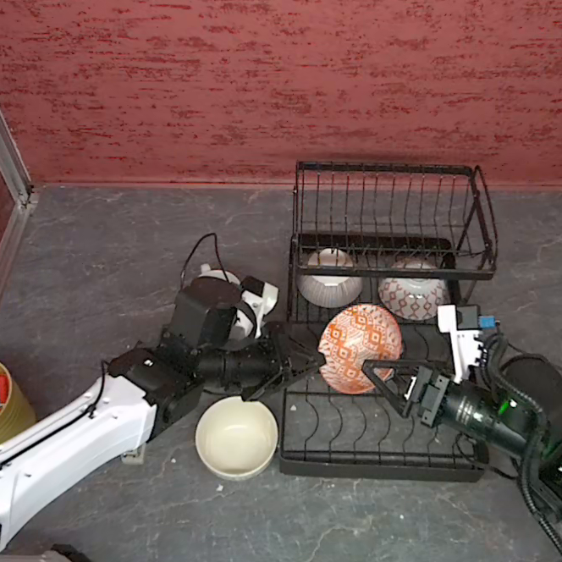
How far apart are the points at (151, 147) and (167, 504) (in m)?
0.659
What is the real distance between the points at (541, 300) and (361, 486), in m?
0.467
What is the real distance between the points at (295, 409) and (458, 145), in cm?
60.5
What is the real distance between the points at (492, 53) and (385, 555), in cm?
79.7
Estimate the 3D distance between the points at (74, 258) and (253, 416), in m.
0.472
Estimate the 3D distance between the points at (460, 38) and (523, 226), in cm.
39.4
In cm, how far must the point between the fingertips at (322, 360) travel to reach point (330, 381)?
3.1
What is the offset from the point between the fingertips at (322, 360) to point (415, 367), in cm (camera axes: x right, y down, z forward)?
9.9, -1.1, -10.6
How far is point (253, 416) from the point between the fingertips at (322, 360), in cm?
17.2
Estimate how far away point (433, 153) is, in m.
1.203
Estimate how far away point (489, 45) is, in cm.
102.2
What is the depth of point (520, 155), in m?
1.208
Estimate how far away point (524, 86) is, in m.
1.091
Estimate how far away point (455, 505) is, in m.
0.852
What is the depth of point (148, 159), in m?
1.226
